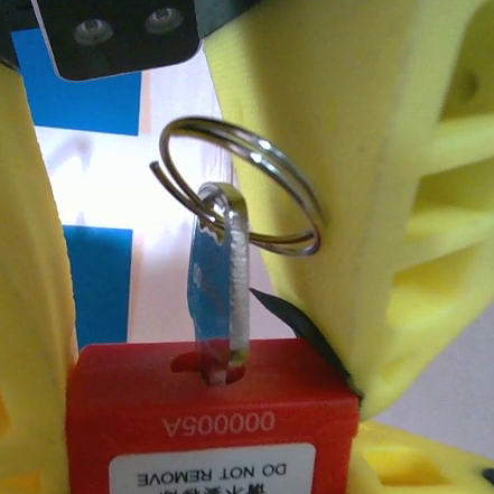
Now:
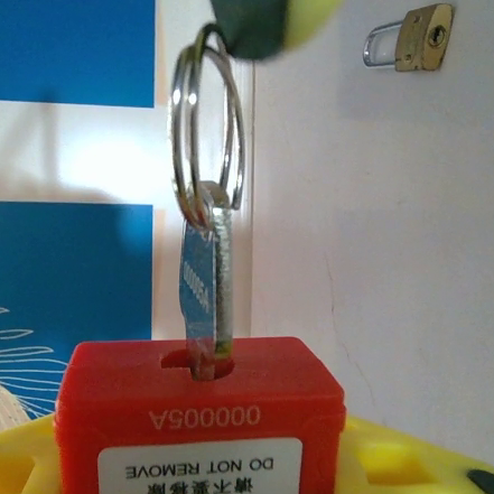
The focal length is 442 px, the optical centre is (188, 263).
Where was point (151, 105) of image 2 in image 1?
[136, 134]
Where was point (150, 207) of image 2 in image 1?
[130, 231]
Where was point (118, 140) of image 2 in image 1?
[103, 165]
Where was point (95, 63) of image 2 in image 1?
[84, 90]
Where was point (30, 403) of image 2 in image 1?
hidden
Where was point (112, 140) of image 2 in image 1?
[97, 164]
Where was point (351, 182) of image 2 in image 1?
hidden
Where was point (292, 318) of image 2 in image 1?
hidden
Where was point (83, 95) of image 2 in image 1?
[71, 120]
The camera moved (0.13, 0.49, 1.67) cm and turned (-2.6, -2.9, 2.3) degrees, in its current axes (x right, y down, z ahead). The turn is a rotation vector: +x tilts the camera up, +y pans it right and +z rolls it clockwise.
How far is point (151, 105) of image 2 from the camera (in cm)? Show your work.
In image 1: (136, 134)
Lens distortion: small
With the camera's turn undone = (136, 134) rotated by (2.6, 2.9, -2.3) degrees = (152, 114)
Parallax in y = 114 − 105 = 9 px, too small to triangulate
Depth by eye ≈ 56.6 cm
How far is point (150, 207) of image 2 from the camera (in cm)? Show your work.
In image 1: (130, 231)
Lens distortion: small
With the camera's turn undone = (130, 231) rotated by (2.6, 2.9, -2.3) degrees = (151, 213)
Parallax in y = 213 − 207 = 6 px, too small to triangulate
Depth by eye ≈ 56.7 cm
